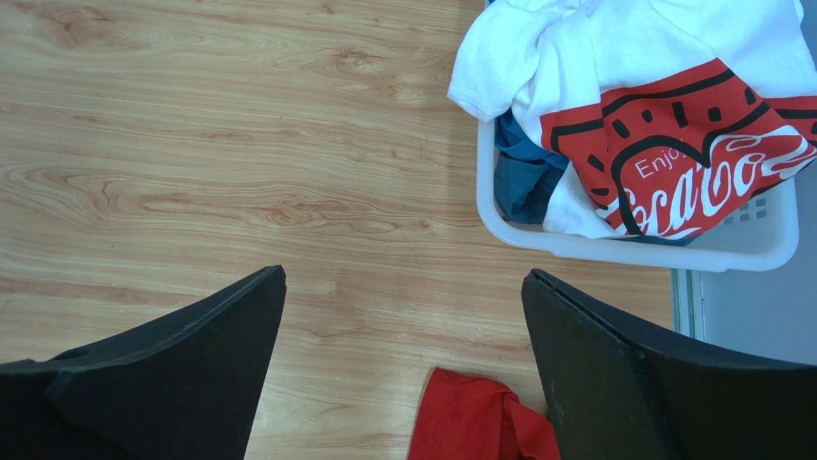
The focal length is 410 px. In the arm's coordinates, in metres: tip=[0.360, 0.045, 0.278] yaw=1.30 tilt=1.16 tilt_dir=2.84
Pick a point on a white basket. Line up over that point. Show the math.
White basket: pixel (633, 250)
Where the gripper would land: (386, 319)
Gap right in the picture ≈ 0.190 m
Gap up in the picture ≈ 0.047 m
Picture right, in the arm's axes = (cos(yaw), sin(yaw)) = (cos(1.30), sin(1.30)) = (0.267, 0.964)
Picture up, in the arm's axes = (-sin(yaw), cos(yaw)) = (-0.964, 0.267)
Move = gap right · picture right + gap up · picture up = 0.190 · (0.267, 0.964) + 0.047 · (-0.964, 0.267) = (0.005, 0.196) m
New position = tip + move = (0.360, 0.045) + (0.005, 0.196) = (0.365, 0.241) m
Distance to move = √(0.005² + 0.196²) = 0.196 m
Lined up to begin with (within 0.02 m)? 0.196 ≥ 0.02, so no
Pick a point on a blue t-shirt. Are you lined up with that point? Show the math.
Blue t-shirt: pixel (525, 172)
Where the gripper would land: (386, 319)
Gap right in the picture ≈ 0.115 m
Gap up in the picture ≈ 0.117 m
Picture right, in the arm's axes = (cos(yaw), sin(yaw)) = (cos(1.30), sin(1.30)) = (0.267, 0.964)
Picture up, in the arm's axes = (-sin(yaw), cos(yaw)) = (-0.964, 0.267)
Move = gap right · picture right + gap up · picture up = 0.115 · (0.267, 0.964) + 0.117 · (-0.964, 0.267) = (-0.082, 0.142) m
New position = tip + move = (0.360, 0.045) + (-0.082, 0.142) = (0.278, 0.187) m
Distance to move = √((-0.082)² + 0.142²) = 0.164 m
Lined up (within 0.02 m)? 0.164 ≥ 0.02, so no
